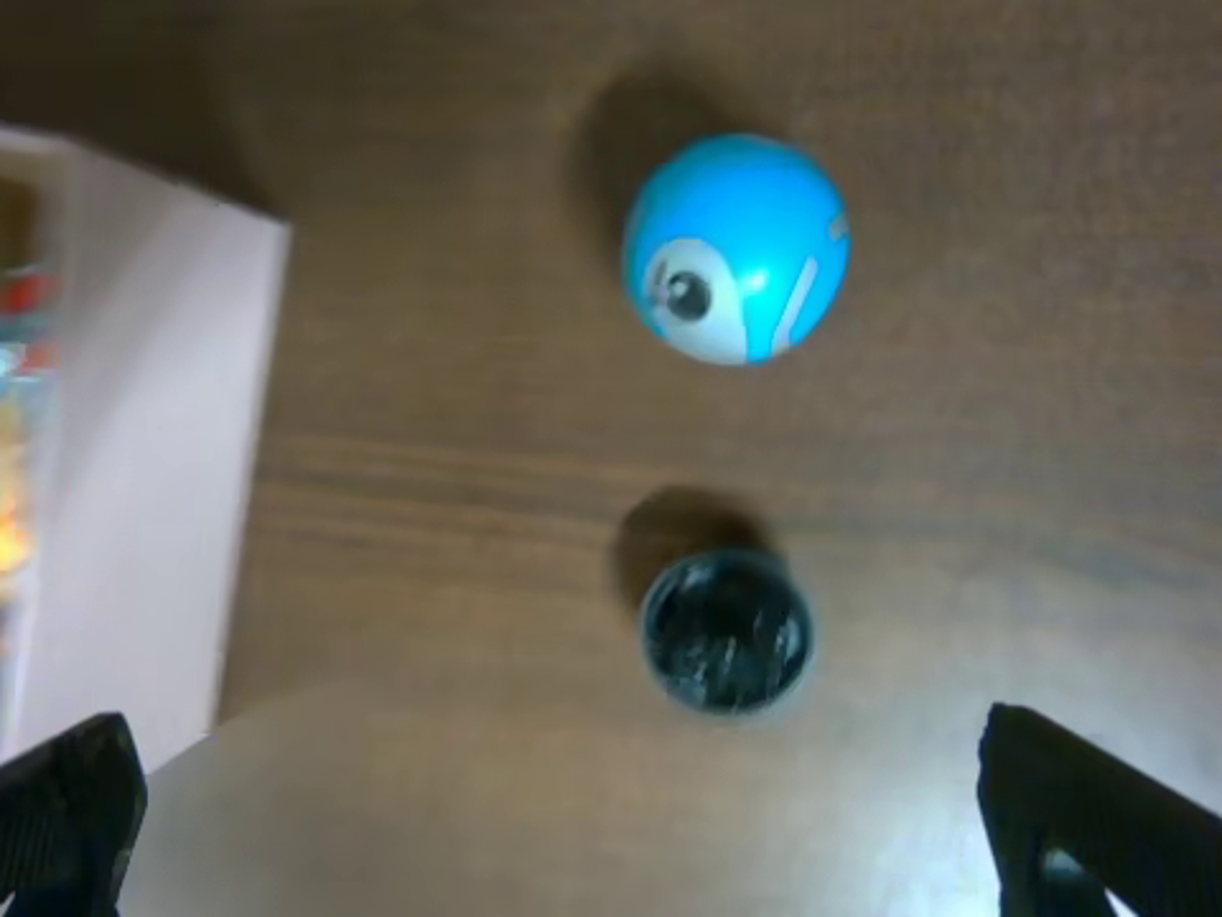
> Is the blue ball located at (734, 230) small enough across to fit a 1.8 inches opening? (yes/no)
No
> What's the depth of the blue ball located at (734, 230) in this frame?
Approximately 20 centimeters.
